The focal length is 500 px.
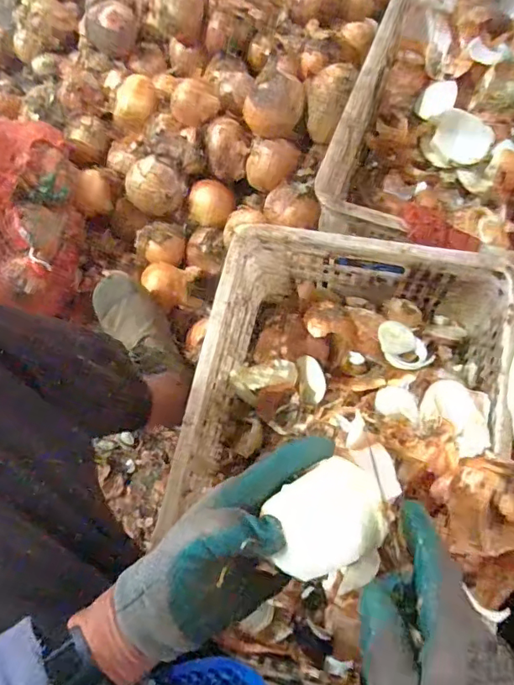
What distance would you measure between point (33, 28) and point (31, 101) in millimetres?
206

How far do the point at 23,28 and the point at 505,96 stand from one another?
994 mm

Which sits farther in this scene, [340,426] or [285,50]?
[285,50]

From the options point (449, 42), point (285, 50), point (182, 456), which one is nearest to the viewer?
point (182, 456)

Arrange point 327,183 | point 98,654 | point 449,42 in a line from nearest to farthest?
point 98,654, point 327,183, point 449,42

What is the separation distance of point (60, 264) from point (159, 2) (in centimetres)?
49.0

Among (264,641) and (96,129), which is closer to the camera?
(264,641)

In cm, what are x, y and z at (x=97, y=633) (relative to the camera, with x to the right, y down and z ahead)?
(-11.2, 20.3, 34.7)

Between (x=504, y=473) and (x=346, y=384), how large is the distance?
0.890 ft

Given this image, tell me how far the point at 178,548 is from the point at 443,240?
1.559 feet

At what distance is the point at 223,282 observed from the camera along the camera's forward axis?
0.625 m

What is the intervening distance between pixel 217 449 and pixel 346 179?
468mm

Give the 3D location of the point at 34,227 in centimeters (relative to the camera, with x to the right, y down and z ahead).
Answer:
(-33.7, -17.5, 75.4)

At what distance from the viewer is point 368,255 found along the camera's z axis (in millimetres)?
636

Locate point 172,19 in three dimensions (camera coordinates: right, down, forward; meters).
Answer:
(-0.149, -0.569, 0.874)

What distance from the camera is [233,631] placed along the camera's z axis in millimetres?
607

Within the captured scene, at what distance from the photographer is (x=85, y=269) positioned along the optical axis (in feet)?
3.040

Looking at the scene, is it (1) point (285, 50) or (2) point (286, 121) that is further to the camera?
(1) point (285, 50)

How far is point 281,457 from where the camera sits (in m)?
0.408

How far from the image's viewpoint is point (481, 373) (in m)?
0.634

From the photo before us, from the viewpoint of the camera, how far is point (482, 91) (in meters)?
0.764

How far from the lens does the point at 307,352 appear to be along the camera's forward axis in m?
0.718

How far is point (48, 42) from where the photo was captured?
1.044 metres
